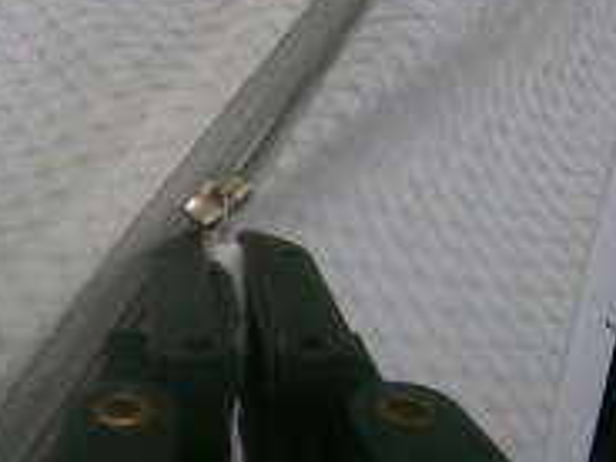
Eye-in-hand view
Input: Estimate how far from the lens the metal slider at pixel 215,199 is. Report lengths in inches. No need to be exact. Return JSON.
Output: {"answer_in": 5}
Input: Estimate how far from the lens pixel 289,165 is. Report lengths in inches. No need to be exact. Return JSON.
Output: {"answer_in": 6}
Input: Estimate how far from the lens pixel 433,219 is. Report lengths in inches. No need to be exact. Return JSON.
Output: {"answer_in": 7}
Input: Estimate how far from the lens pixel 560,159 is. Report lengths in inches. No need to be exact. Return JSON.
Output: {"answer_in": 8}
